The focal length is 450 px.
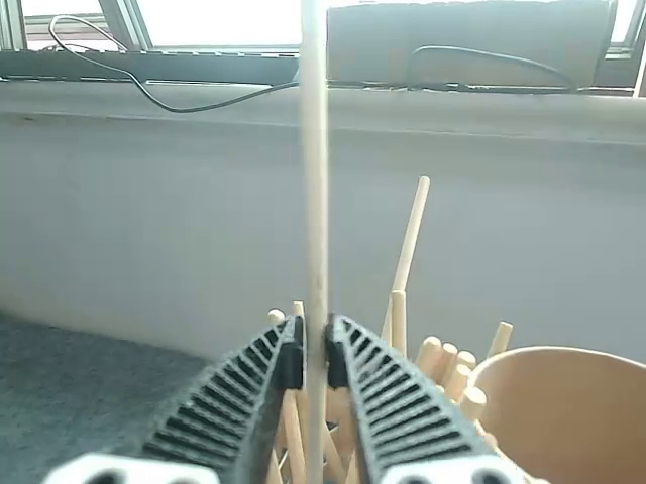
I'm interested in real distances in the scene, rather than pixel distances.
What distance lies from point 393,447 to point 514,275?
1.429ft

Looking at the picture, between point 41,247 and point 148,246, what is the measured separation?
0.604 feet

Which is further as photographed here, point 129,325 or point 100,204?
point 129,325

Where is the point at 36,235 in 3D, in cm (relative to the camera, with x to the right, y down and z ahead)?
(-42.5, -1.0, 65.0)

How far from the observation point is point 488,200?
1.507ft

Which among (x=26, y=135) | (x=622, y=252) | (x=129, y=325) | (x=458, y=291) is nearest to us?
(x=622, y=252)

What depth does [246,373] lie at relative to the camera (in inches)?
4.12

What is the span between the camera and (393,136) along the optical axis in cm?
46.1

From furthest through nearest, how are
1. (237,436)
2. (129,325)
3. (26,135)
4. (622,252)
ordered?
(129,325) → (26,135) → (622,252) → (237,436)

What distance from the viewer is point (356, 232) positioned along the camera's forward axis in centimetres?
51.1

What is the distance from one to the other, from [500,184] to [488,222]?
1.63 inches

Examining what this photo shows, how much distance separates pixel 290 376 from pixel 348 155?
0.386m

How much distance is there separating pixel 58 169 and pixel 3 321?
0.219 metres

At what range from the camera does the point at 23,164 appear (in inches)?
24.15

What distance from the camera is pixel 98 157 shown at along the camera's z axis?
0.575 m

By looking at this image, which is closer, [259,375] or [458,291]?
[259,375]

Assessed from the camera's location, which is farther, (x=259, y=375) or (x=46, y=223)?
(x=46, y=223)

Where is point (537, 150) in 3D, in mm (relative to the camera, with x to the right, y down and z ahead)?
(190, -86, 429)

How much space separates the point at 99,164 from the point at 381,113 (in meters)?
0.371

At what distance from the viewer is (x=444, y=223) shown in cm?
48.1

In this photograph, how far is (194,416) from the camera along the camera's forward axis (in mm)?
89

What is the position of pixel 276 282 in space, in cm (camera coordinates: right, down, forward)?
(-7.3, 5.0, 56.7)

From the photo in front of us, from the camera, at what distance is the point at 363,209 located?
49.9 cm
